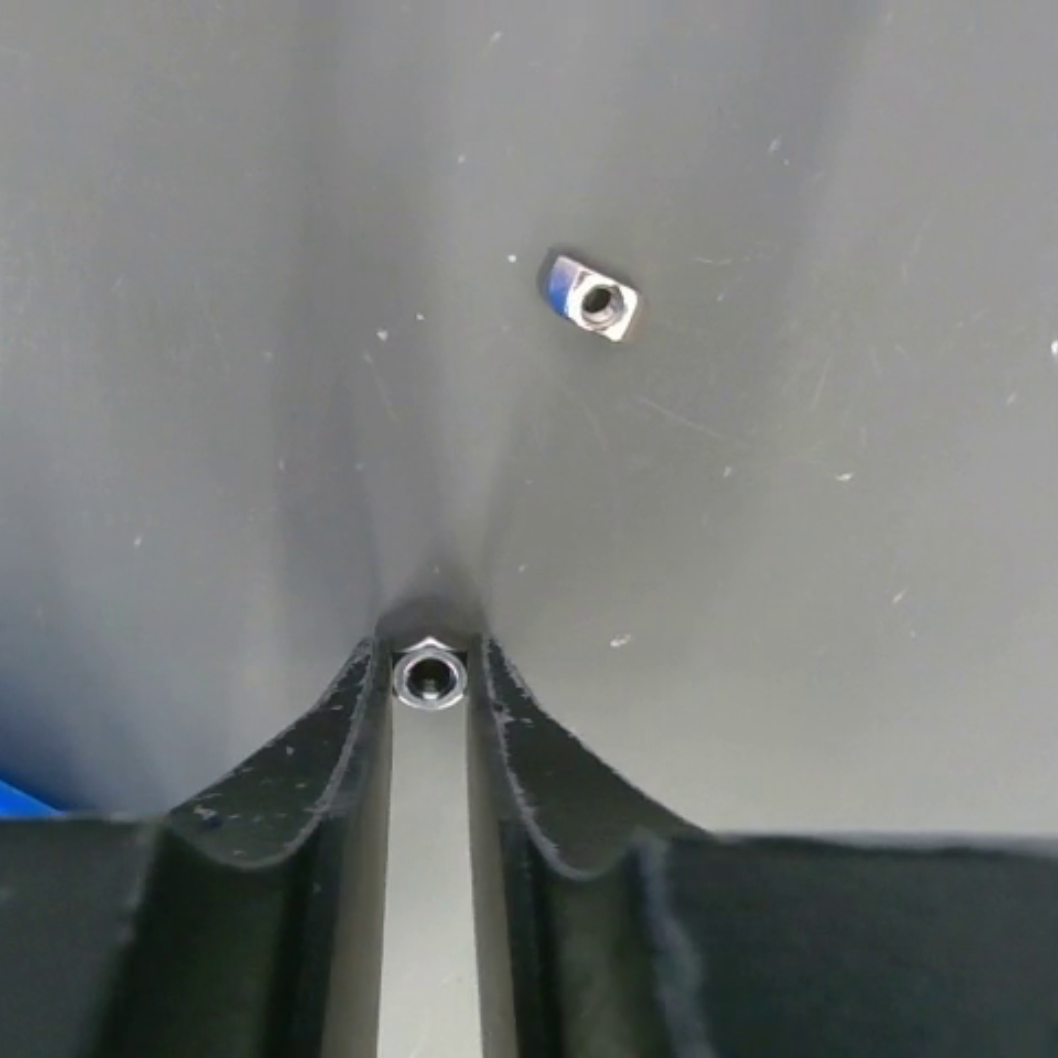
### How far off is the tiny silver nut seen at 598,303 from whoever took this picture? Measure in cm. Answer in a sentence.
The tiny silver nut seen at 598,303 appears at a camera distance of 12.4 centimetres.

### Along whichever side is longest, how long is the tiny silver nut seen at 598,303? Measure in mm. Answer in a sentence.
The object referred to as the tiny silver nut seen at 598,303 is roughly 14 millimetres long.

